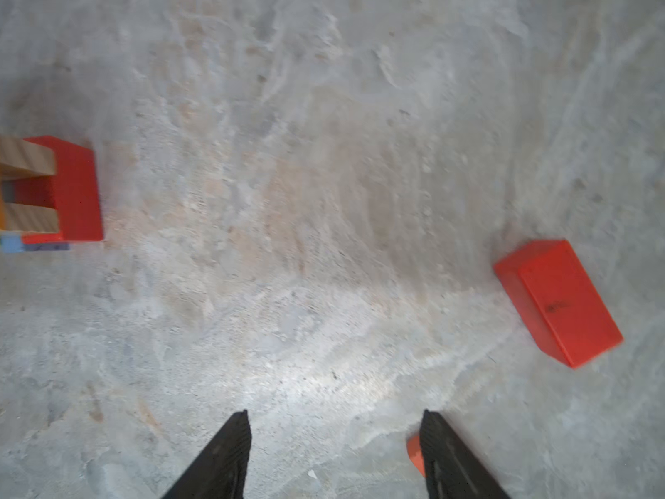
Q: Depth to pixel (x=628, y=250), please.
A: Somewhere near 16.9 cm.
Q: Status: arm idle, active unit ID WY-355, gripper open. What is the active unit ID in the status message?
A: WY-355
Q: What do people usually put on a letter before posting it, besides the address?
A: A postage stamp
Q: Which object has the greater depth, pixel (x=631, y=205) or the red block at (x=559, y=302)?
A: Pixel (x=631, y=205) is the more distant one.
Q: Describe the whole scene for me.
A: The camera looks down on a mottled grey surface with a few blocks on it. A red block lies by itself on the right, a group of red, bare wood and blue pieces sits at the left edge, and another reddish-orange block is partly hidden at the bottom. Two dark gripper fingers reach in from the bottom edge.
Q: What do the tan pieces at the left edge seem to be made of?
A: They seem to be made of bare wood, as the grain is visible.
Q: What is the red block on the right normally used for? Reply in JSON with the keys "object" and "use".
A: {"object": "red block", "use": "stacking and building as a toy"}
